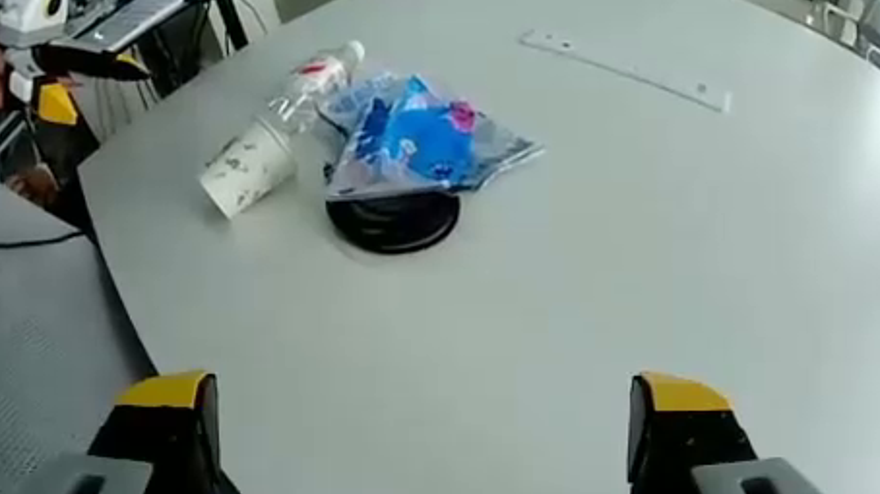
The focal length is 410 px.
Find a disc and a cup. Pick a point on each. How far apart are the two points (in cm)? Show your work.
Disc: pixel (394, 221), depth ≈ 32.2 cm
Cup: pixel (241, 165), depth ≈ 33.6 cm
Difference across the image ≈ 14.4 cm
Depth difference = 33.6 − 32.2 = 1.4 cm
Total distance = √(difference across the image² + depth difference²) = √(14.4² + 1.4²) = 14.5 cm
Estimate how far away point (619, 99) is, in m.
0.412
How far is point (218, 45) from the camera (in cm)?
189.0
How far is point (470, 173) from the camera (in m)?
0.309
